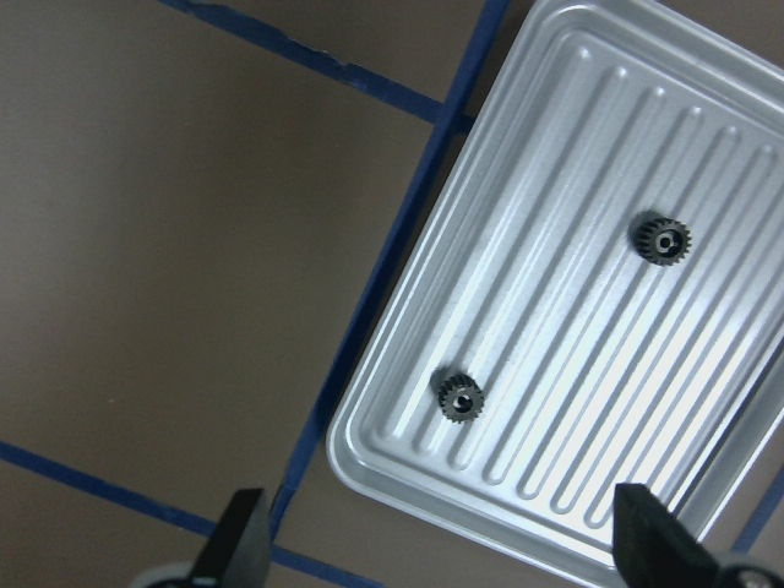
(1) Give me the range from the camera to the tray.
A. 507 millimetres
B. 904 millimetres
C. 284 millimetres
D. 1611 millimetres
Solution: C
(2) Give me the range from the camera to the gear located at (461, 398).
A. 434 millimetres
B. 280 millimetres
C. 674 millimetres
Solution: B
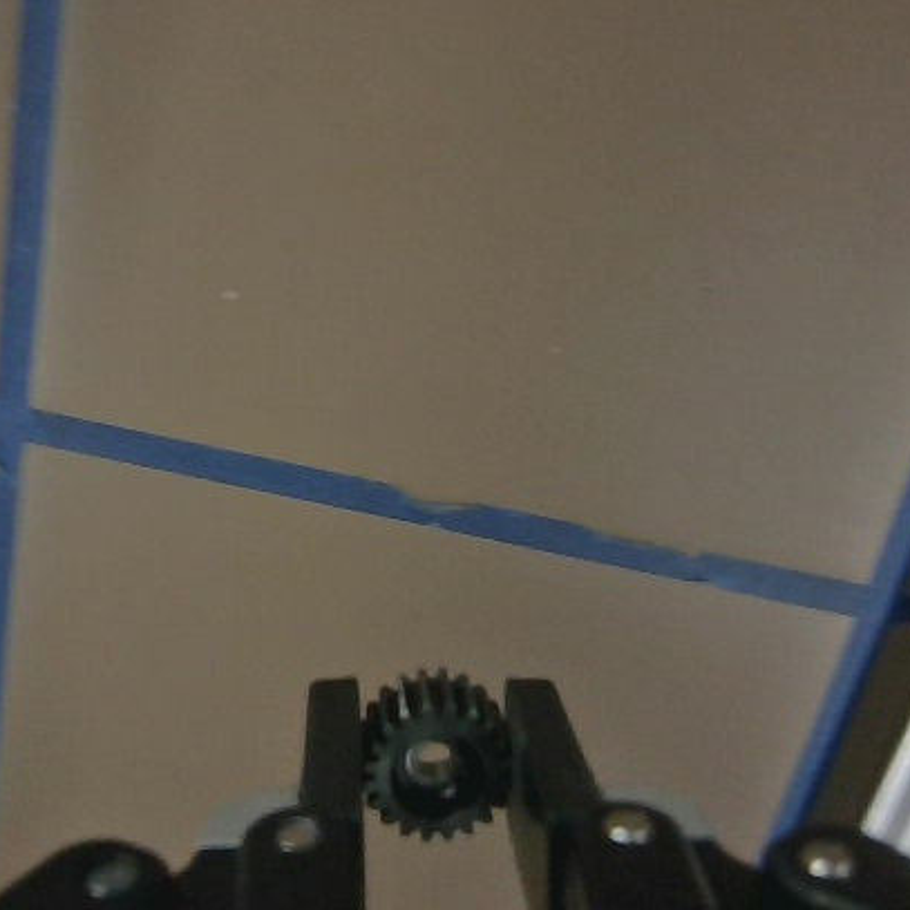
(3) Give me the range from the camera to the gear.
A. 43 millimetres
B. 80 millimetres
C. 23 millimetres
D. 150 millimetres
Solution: D
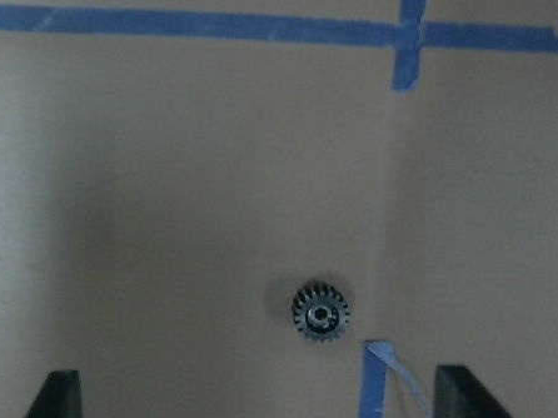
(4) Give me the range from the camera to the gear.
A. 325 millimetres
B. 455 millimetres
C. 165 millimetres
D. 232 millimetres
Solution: D
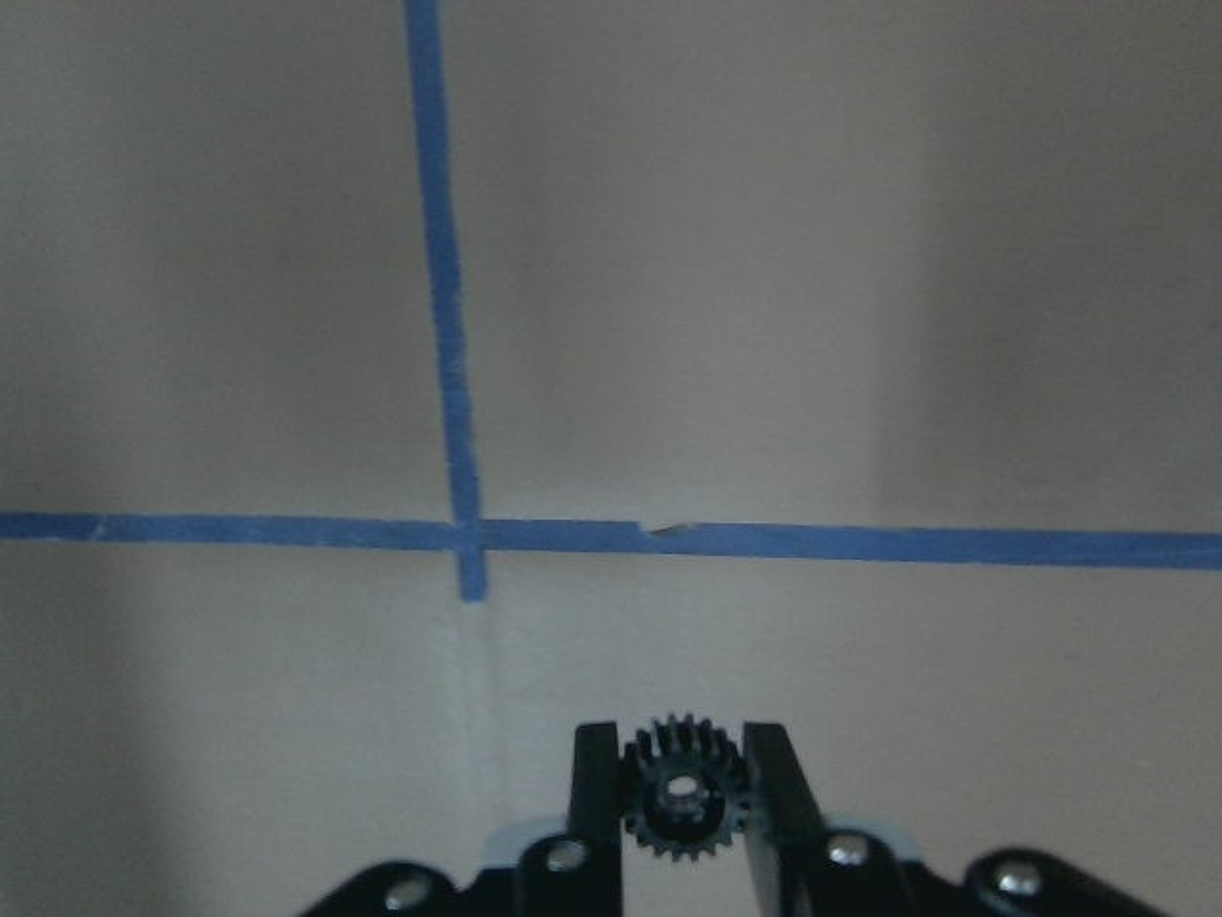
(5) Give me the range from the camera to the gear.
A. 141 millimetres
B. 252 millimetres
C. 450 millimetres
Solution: A
